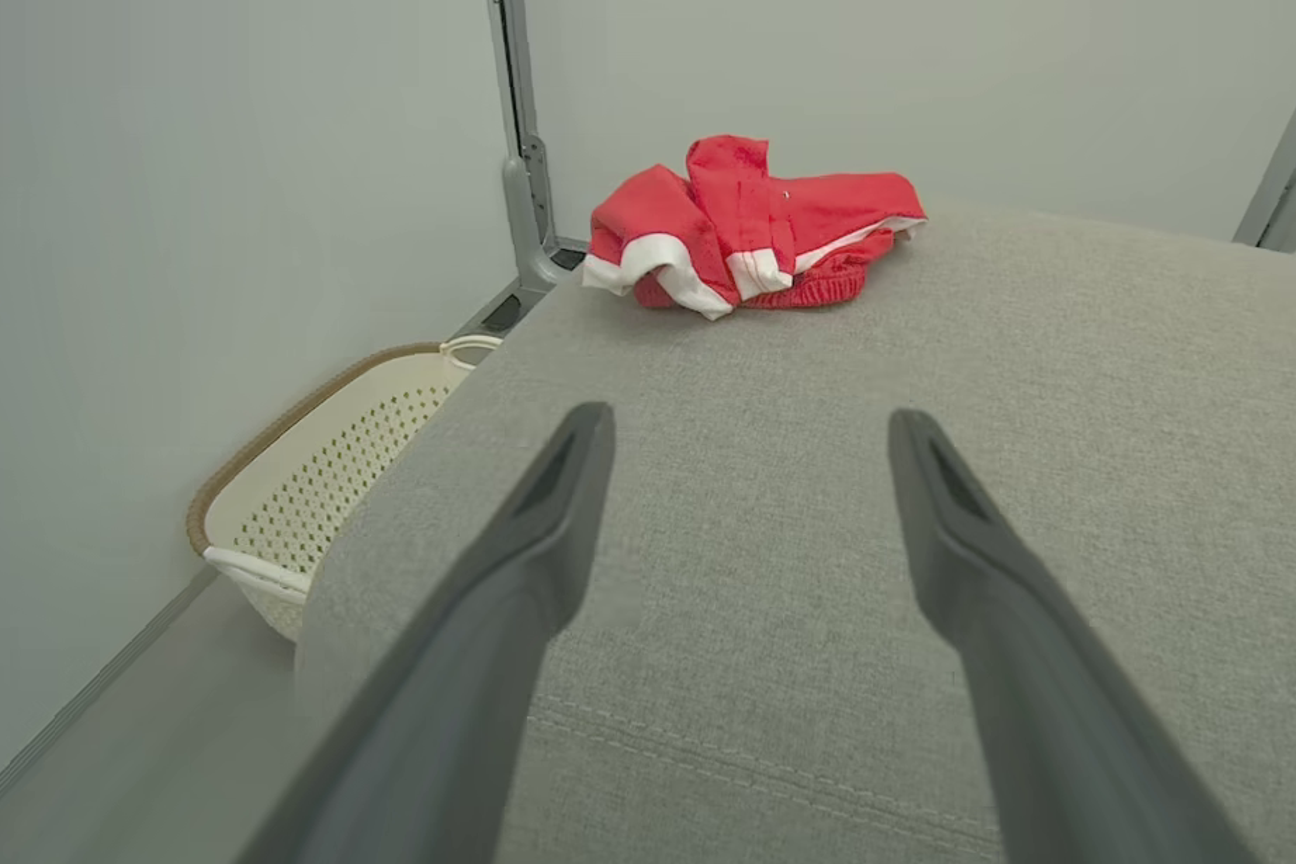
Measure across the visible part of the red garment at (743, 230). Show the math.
True span ≈ 16.3 cm
Endpoints: (602, 202), (877, 258)
Apparent span = √((877 - 602)² + (258 - 202)²) = 281 px
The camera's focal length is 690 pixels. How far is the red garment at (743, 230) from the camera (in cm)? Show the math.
Depth = focal length × true span / apparent span = 690 × 16.3 / 281 = 40.0 cm
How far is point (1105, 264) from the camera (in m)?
0.460
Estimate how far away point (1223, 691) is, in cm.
23.6
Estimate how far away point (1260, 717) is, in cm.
23.1
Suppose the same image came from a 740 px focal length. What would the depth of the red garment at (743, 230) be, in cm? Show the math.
Depth = focal length × true span / apparent span = 740 × 16.3 / 281 = 42.9 cm
